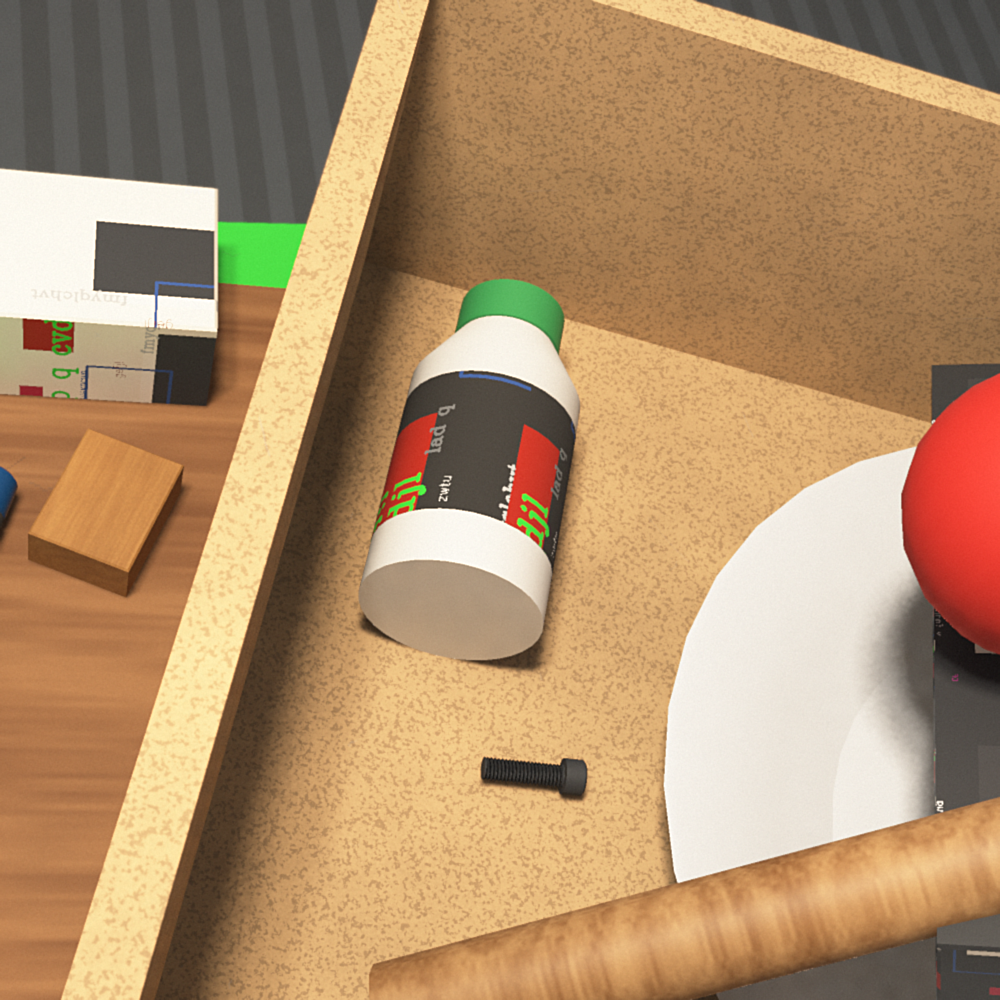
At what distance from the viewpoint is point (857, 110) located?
1.397 feet

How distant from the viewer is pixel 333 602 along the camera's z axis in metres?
0.439

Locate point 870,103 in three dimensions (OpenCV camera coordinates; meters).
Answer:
(0.094, -0.101, 0.423)

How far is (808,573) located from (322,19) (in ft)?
4.907

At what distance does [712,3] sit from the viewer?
1.992 meters

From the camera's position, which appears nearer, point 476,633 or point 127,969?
point 127,969

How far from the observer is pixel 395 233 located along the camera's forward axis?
0.491 metres

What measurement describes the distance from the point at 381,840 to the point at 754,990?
96 mm

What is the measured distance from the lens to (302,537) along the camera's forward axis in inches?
17.60

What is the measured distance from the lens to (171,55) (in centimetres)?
174.1

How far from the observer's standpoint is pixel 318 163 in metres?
1.708

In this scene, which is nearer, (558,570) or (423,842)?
(423,842)

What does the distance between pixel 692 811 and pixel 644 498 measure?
0.351 ft

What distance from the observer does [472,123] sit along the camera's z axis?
0.451 metres

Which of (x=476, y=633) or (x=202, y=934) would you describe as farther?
(x=476, y=633)

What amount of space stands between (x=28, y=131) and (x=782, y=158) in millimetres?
1343

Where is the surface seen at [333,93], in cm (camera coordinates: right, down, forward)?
(-17.7, -43.2, 176.6)

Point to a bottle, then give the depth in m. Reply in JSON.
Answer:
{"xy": [477, 483], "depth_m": 0.412}
